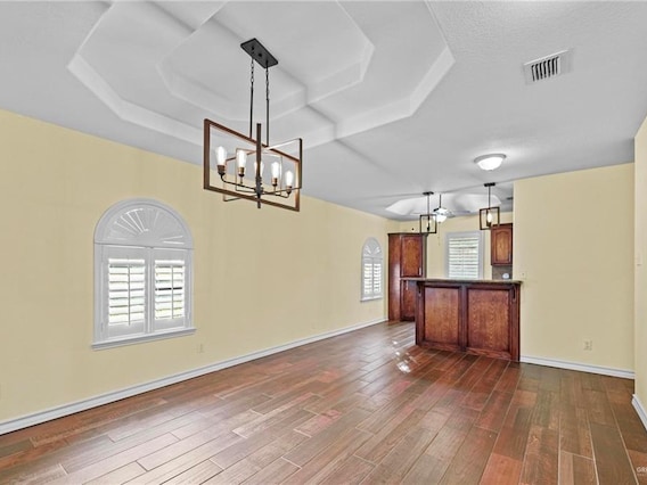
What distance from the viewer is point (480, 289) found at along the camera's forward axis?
5.05 metres

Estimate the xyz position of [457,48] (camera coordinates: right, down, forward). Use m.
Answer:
(0.81, -1.17, 1.95)

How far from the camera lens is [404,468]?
224cm

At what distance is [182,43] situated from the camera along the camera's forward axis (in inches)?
92.2

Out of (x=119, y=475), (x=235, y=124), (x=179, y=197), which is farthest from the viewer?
(x=179, y=197)

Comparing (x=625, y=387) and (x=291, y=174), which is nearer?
(x=291, y=174)

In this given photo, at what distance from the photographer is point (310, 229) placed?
19.9 ft

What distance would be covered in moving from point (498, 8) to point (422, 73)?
32.6 inches

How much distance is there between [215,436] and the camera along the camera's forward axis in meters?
2.72

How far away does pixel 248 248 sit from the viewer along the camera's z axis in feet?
16.1

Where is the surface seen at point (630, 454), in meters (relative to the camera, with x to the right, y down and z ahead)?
(2.23, 1.54, 2.31)

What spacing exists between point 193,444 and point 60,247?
85.4 inches

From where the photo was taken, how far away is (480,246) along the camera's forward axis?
747 centimetres

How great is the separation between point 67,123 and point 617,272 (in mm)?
6297

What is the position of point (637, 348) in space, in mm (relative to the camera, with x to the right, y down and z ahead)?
(3010, 1019, 3039)

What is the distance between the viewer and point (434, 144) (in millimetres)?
3474

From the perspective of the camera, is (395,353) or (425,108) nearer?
(425,108)

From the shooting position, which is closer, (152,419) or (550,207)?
(152,419)

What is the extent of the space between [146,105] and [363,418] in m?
3.43

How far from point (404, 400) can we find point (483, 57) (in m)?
3.08

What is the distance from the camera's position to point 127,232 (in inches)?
142

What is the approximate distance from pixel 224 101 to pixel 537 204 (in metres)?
4.30

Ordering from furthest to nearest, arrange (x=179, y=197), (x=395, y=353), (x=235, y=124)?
(x=395, y=353) > (x=179, y=197) > (x=235, y=124)
